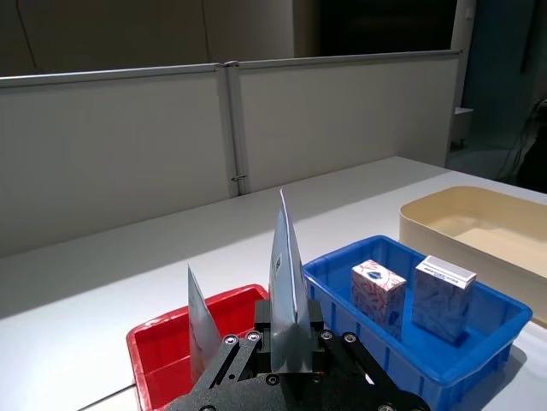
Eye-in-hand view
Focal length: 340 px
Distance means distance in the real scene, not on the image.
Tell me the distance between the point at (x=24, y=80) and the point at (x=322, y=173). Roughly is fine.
82 centimetres
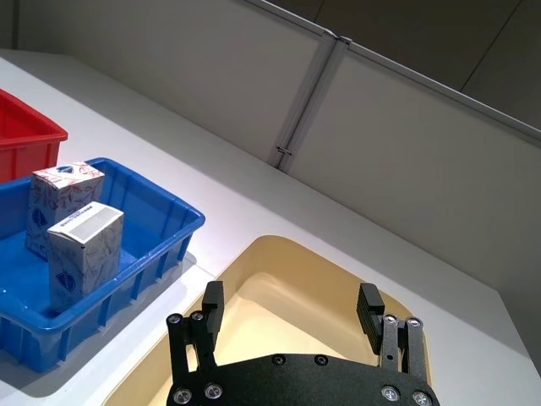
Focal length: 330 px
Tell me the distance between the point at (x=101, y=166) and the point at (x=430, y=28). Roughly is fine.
221 centimetres
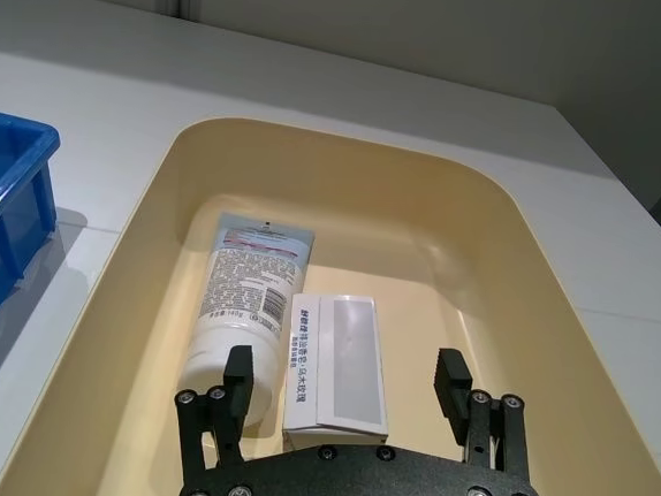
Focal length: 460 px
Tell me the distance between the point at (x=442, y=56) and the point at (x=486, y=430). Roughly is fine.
72 centimetres
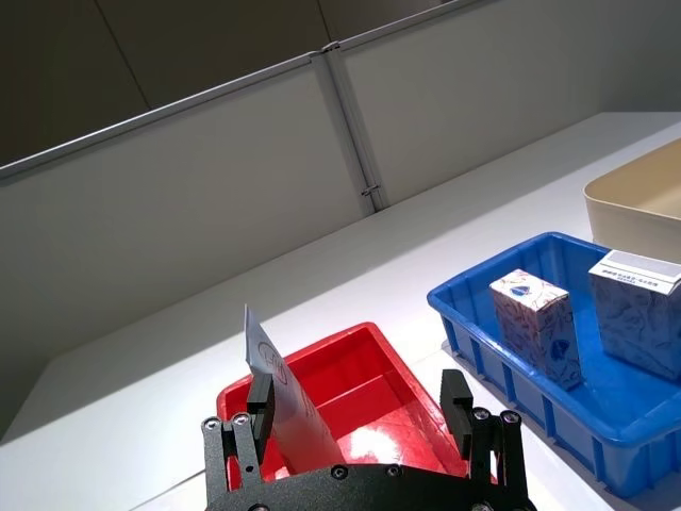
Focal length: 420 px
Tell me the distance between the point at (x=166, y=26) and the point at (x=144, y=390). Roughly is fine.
203 centimetres
